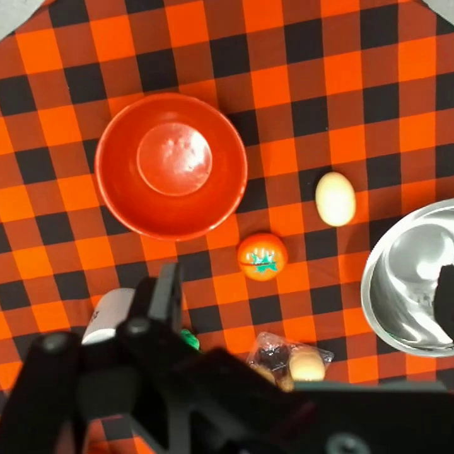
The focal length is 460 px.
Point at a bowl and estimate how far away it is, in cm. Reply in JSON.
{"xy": [172, 166], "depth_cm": 54.7}
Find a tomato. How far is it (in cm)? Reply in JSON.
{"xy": [261, 256], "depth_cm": 54.8}
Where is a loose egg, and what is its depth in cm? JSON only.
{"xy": [335, 198], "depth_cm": 51.9}
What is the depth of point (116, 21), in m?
0.494
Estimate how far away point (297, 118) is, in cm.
52.7
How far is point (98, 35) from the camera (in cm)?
49.9
